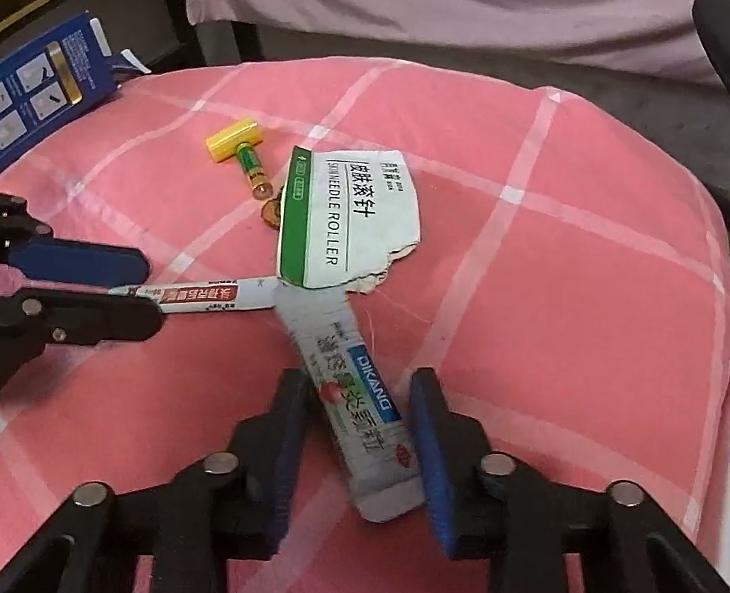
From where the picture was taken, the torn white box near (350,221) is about 154 mm away.
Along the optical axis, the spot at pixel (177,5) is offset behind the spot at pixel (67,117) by 873 mm.
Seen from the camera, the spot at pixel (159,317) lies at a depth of 144 mm.
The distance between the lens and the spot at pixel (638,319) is 135 mm.
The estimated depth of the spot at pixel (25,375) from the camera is 127 mm.
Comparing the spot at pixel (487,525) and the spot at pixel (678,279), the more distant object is the spot at pixel (678,279).
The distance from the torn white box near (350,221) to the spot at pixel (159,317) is 77 mm.
